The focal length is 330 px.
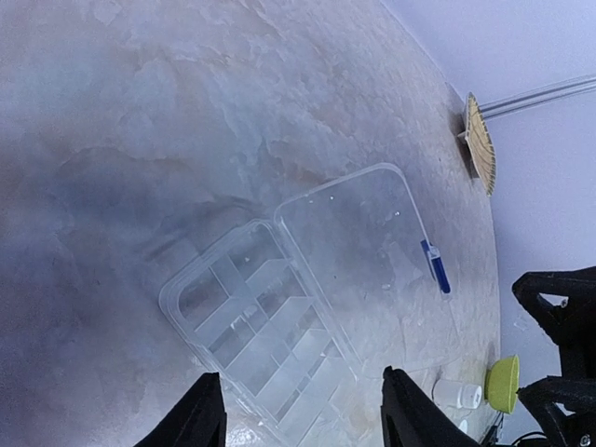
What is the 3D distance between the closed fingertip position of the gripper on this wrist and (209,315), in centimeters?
6.6

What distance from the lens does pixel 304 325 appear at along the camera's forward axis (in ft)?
0.610

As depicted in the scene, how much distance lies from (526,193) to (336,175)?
2.213 ft

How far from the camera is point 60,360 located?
0.092 metres

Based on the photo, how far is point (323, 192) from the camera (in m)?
0.219

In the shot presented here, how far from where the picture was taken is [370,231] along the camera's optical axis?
253 mm

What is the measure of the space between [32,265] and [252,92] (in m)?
0.150

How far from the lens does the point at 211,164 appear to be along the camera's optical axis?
6.25 inches

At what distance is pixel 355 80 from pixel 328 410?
0.272m

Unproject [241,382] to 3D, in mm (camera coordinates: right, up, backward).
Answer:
(-29, -79, -149)

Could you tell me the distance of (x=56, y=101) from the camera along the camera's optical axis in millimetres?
104

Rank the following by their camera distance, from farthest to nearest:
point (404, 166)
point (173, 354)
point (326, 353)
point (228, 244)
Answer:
1. point (404, 166)
2. point (326, 353)
3. point (228, 244)
4. point (173, 354)

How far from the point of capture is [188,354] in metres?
0.133

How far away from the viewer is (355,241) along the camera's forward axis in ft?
0.775

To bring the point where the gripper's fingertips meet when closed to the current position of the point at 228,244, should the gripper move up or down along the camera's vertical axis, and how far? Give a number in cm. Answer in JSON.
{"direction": "up", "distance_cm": 4.1}

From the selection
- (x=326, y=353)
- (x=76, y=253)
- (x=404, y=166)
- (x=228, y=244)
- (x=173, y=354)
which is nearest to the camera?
(x=76, y=253)

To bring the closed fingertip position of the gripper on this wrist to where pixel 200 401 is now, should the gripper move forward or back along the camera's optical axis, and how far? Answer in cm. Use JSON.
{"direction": "back", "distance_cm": 2.0}

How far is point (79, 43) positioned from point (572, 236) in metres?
0.859

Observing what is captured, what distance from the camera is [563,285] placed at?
154 millimetres

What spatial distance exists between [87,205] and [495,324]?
2.280 ft

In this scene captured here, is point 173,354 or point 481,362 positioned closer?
point 173,354

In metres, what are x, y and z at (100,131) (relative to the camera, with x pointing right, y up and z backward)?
(-0.084, 0.039, -0.118)

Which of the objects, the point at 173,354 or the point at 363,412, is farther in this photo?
the point at 363,412

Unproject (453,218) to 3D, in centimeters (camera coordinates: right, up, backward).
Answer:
(21.4, 0.8, -42.2)

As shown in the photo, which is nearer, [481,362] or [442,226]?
[442,226]

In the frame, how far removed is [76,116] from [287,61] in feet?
0.497

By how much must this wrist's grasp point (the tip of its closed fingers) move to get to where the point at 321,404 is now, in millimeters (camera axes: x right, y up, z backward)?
(13, -63, -91)
